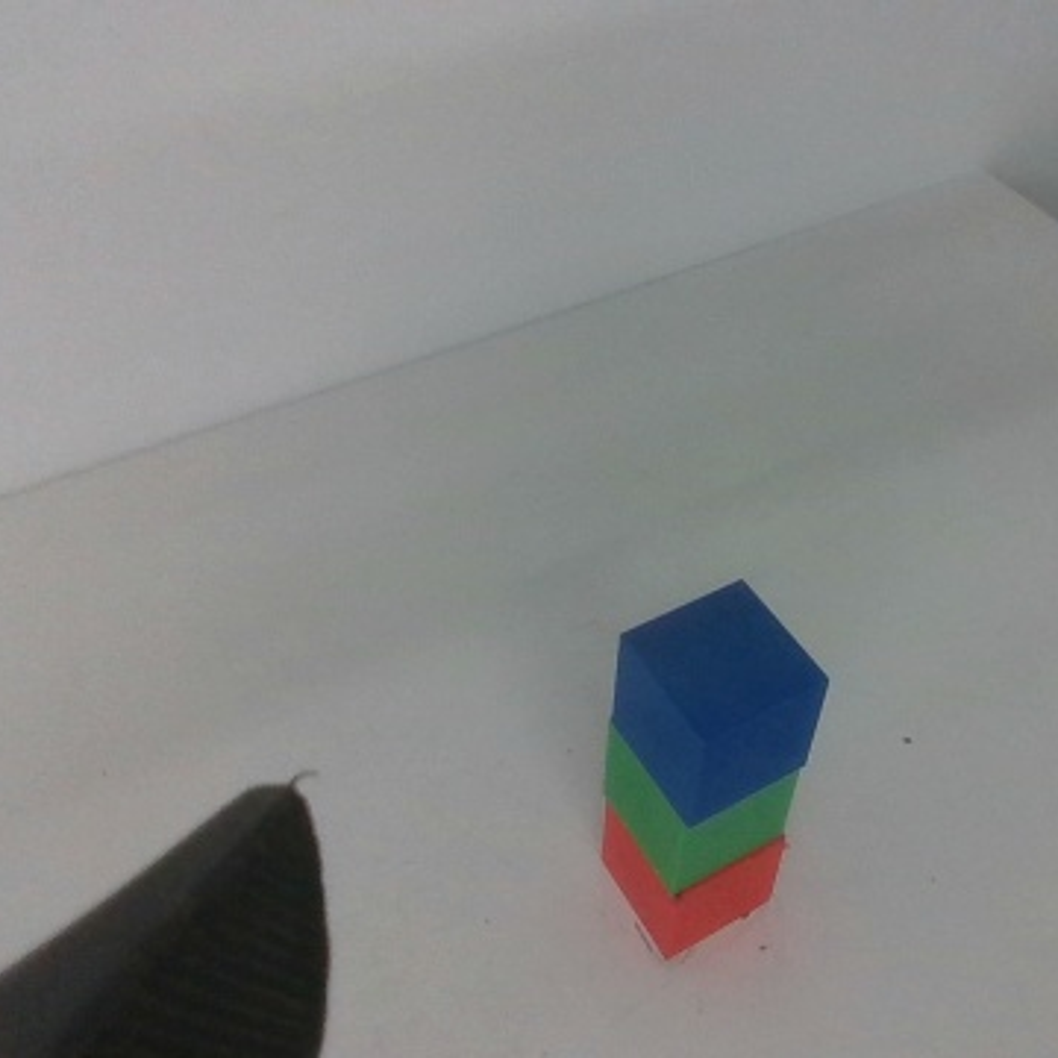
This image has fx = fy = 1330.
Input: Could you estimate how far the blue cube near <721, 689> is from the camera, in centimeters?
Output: 42.1 cm
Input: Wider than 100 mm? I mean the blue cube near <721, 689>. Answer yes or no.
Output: no
